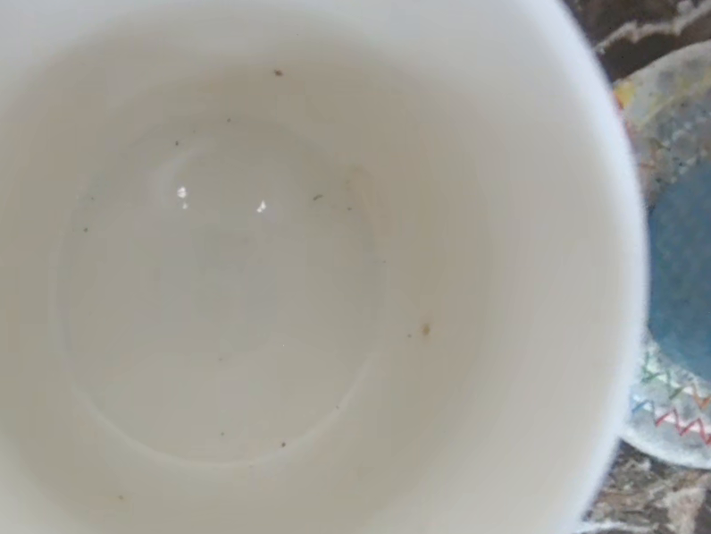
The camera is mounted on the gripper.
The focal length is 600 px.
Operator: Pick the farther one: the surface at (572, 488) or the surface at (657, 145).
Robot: surface at (657, 145)
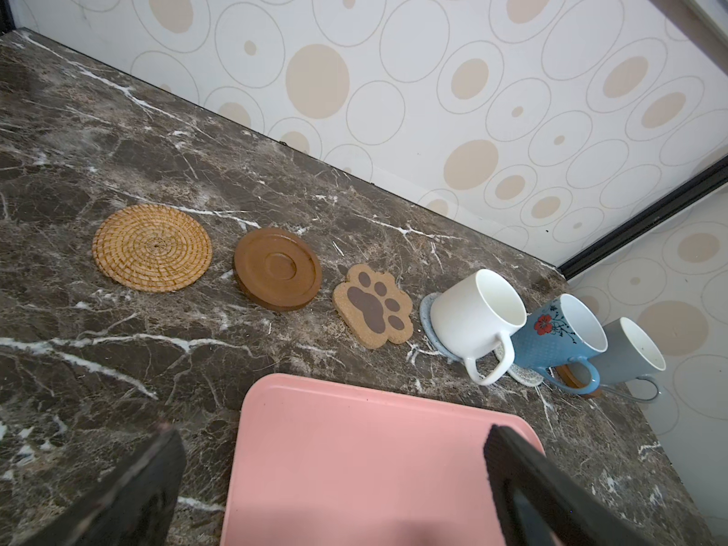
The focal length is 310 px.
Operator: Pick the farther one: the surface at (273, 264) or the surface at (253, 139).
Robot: surface at (253, 139)
